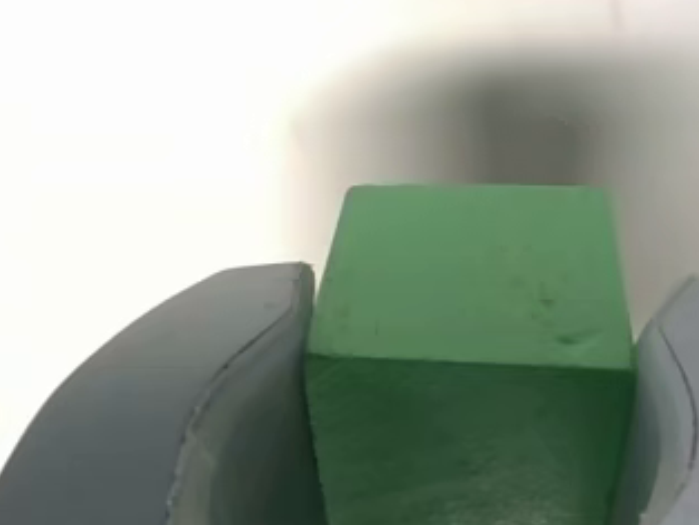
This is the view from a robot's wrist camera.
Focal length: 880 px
Query: How far into the scene is the green cube at (472, 365), counting from the camera? Round it. Reply in plain English.
Result: The camera is 10 centimetres from the green cube at (472, 365).
Query: closer to camera: the spot at (360, 492) or the spot at (693, 170)? Reply in plain English.
Result: That's the spot at (360, 492).
Query: Distance from the green cube at (472, 365) to the spot at (693, 170)? Round it. Reply in plain English.
Result: 16 centimetres or so.
Query: The spot at (121, 302) vs the spot at (311, 112), which is nearer the lens? Reply in plain English.
Result: Going with the spot at (311, 112).
